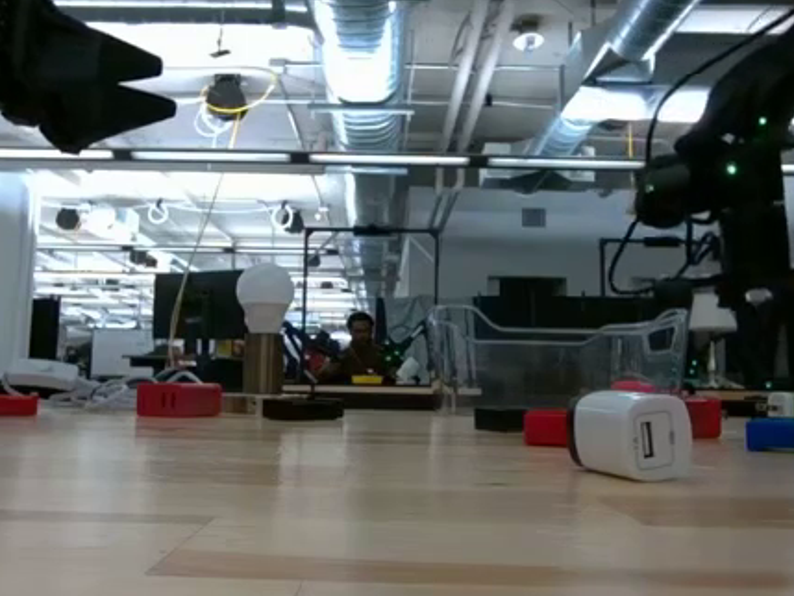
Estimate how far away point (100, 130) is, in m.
0.430
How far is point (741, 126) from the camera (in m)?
0.555
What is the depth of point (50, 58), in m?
0.344
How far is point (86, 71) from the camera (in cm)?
35.0
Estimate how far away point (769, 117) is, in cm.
55.3
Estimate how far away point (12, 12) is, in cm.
32.5
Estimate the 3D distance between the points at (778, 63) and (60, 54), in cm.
57.2
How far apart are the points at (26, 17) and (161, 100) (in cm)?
11.2
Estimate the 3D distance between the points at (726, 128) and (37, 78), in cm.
57.0
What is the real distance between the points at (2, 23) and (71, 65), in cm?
3.7
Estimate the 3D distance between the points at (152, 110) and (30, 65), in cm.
10.2
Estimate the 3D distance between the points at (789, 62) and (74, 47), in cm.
56.9
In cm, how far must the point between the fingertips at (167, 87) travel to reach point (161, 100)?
3.2
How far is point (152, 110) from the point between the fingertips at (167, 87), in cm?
3.4
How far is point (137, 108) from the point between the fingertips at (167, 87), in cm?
4.1
